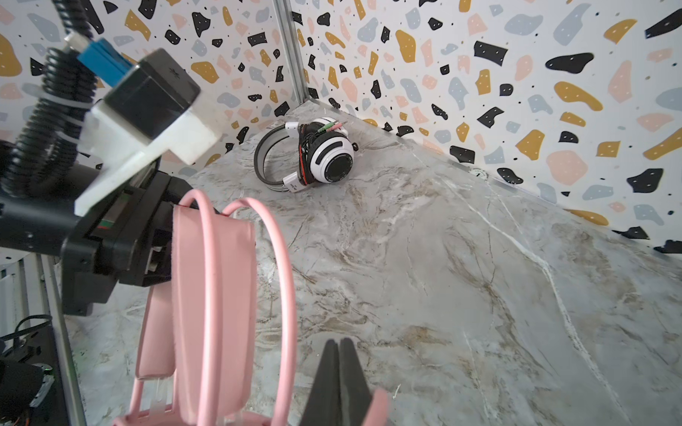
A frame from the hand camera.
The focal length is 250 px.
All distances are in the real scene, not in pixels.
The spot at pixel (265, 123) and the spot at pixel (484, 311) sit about twenty-nine inches from each other.
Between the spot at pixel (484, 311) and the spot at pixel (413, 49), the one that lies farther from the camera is the spot at pixel (413, 49).
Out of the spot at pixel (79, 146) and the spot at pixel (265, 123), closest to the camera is the spot at pixel (79, 146).
